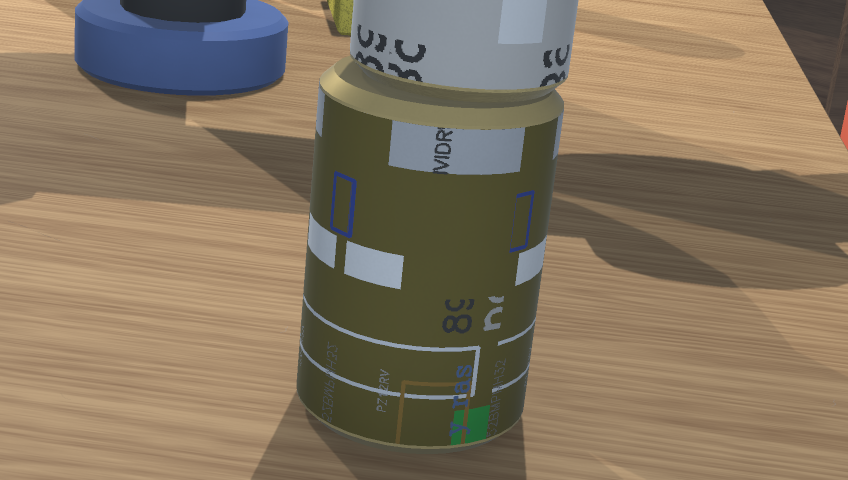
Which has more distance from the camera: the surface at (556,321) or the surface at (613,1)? surface at (613,1)
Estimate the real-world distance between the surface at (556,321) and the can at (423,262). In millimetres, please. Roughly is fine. 144
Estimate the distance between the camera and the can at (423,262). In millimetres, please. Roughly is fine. 429
